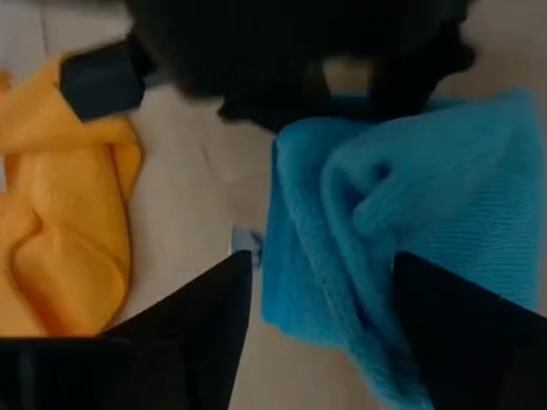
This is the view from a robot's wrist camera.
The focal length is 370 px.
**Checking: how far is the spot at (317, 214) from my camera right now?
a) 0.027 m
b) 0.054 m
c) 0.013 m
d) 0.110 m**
d

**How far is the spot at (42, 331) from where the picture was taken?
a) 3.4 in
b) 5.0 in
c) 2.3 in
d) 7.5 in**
d

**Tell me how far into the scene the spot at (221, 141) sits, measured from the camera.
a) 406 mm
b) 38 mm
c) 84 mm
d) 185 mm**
d

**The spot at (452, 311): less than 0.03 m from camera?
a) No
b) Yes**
a

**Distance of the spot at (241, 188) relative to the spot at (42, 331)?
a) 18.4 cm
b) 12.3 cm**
b

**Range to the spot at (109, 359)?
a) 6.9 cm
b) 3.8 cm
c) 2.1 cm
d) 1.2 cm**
b

